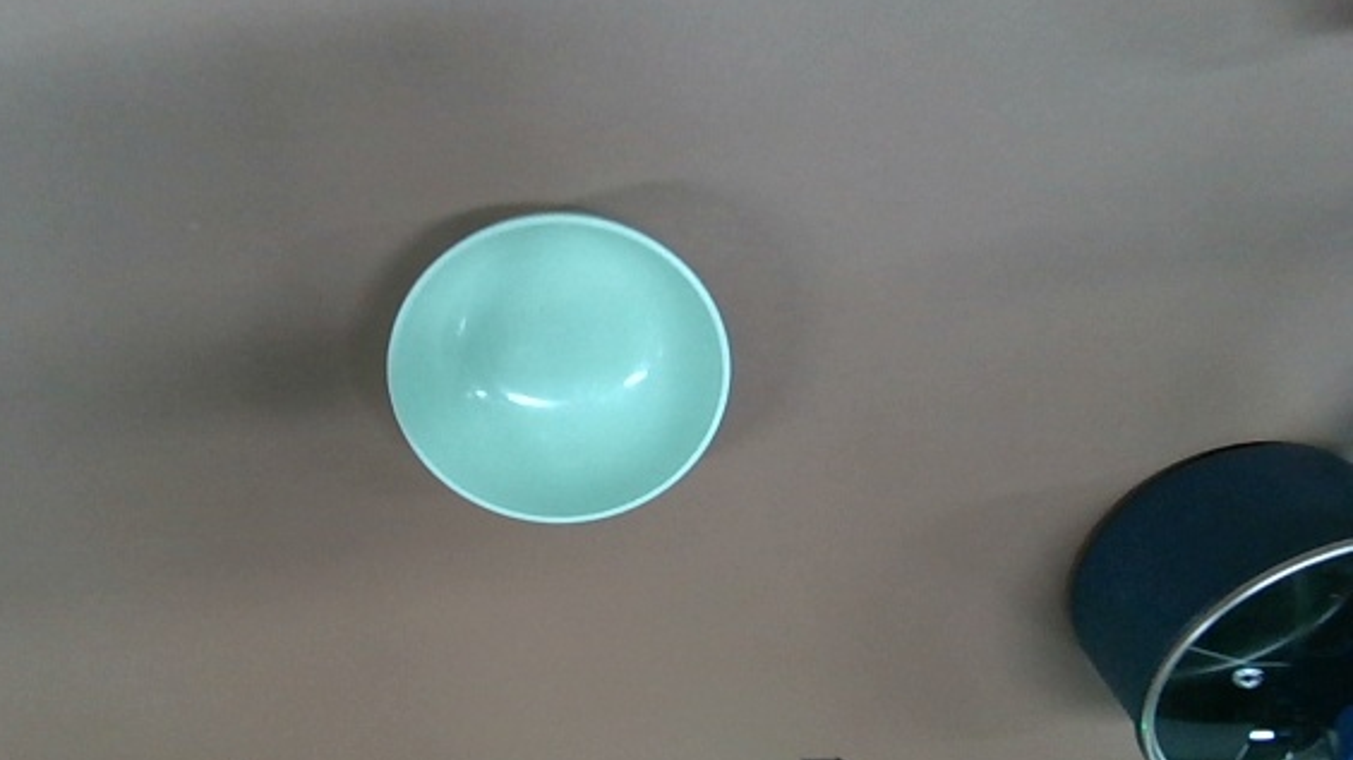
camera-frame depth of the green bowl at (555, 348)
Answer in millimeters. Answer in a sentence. Seen from the camera, the green bowl at (555, 348) lies at a depth of 407 mm.
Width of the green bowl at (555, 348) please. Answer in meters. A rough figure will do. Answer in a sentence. The true width of the green bowl at (555, 348) is 0.14 m.
